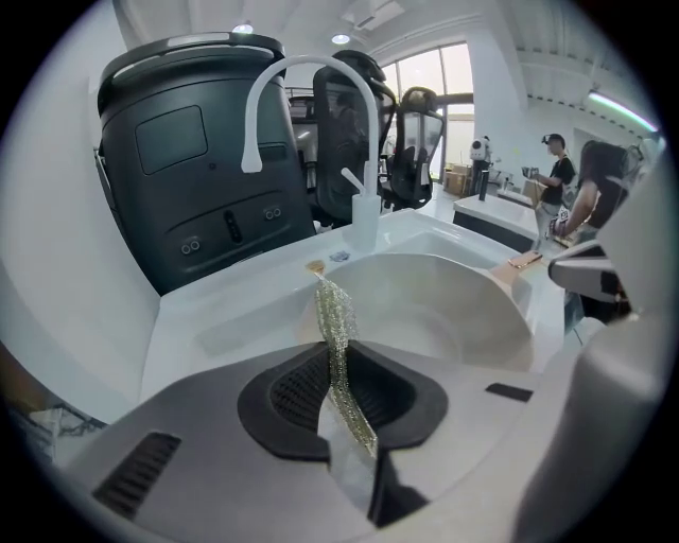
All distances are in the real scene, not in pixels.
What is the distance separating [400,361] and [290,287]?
227 millimetres

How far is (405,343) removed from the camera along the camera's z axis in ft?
0.870

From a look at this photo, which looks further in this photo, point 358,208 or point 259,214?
point 259,214

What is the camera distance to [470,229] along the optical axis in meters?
0.623

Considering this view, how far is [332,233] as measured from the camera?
14.43 inches

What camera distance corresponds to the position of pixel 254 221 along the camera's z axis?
0.390 metres

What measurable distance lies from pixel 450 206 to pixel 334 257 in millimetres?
3519

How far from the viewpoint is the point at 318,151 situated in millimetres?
560

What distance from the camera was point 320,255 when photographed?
333 mm

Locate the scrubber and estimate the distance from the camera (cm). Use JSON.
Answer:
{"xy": [337, 339], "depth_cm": 10.1}

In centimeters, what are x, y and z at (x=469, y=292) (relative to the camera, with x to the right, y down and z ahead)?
(23.5, 4.5, 23.7)

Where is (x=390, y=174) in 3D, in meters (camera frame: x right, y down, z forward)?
(0.373, -0.654, 1.002)

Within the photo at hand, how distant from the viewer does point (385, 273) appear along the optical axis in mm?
319

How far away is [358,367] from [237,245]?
423 mm

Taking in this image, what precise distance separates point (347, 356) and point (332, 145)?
0.715m

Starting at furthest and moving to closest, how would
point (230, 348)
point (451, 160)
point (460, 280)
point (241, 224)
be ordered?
point (451, 160) > point (241, 224) > point (460, 280) > point (230, 348)

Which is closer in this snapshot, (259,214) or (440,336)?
(440,336)

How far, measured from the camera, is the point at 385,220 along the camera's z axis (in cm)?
42.9
